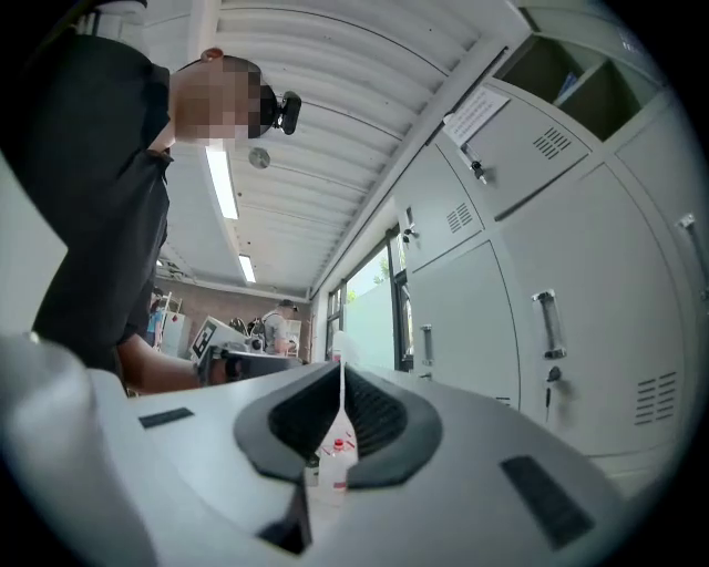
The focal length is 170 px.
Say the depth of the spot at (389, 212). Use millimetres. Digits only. 1807
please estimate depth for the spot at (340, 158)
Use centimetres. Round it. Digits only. 153
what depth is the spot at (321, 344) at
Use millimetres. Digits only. 3801
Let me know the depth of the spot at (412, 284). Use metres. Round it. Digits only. 0.53
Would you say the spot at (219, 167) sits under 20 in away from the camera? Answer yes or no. No
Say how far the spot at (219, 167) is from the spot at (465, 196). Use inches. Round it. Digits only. 74
